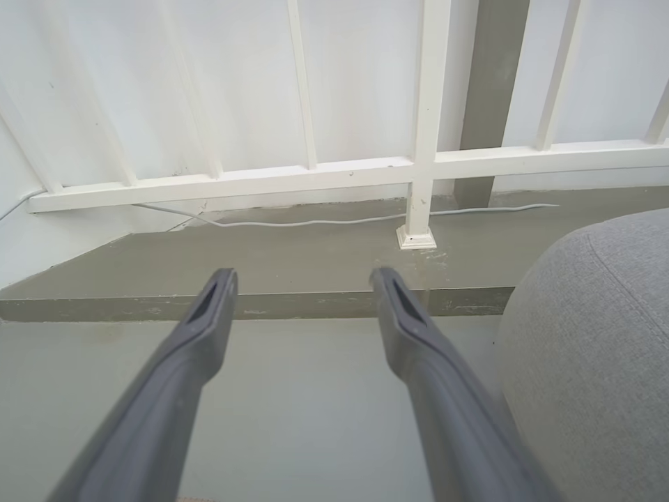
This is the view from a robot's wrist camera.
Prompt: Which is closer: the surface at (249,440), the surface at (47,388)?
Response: the surface at (249,440)

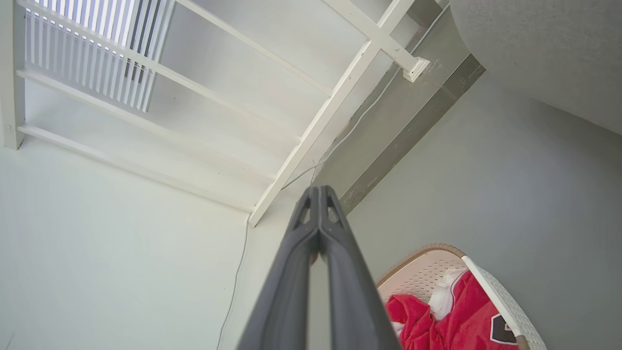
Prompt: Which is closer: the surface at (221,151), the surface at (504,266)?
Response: the surface at (504,266)

